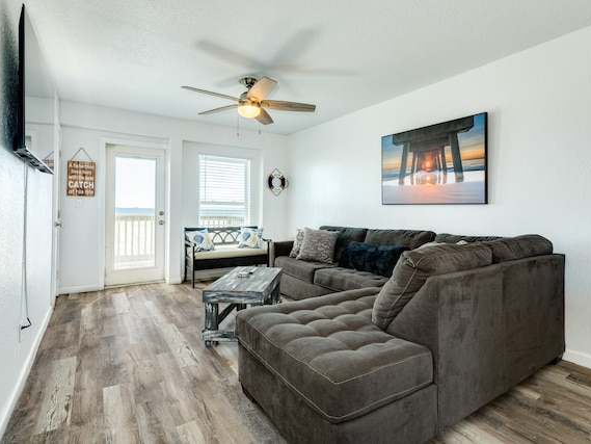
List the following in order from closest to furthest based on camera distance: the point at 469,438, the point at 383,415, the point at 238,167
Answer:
1. the point at 383,415
2. the point at 469,438
3. the point at 238,167

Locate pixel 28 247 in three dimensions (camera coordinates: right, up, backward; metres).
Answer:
(-1.82, -0.18, -2.21)

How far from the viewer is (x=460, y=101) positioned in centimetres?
311

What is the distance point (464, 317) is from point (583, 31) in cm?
234

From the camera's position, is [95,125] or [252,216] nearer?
[95,125]

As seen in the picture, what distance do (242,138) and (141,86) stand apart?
1968 mm

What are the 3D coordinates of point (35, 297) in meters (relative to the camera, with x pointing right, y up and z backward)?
(-2.02, -0.59, -2.51)

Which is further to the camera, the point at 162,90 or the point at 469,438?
the point at 162,90

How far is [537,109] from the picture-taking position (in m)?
2.56

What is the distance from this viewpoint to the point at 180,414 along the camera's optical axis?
1.76 metres

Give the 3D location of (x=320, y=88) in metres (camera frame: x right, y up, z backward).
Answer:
(0.27, 1.45, -3.52)

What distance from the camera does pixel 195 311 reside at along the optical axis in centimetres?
349

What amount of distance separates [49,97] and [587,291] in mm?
4437

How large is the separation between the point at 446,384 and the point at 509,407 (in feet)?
2.17

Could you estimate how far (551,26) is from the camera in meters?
2.29

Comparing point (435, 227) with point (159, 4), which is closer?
point (159, 4)

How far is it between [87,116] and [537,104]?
4.88 m

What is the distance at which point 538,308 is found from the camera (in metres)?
2.07

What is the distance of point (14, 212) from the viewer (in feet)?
5.91

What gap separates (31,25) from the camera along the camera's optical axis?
82.0 inches

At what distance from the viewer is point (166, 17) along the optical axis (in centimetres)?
226

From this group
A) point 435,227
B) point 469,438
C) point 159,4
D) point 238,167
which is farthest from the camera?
point 238,167

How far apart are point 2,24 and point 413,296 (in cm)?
244
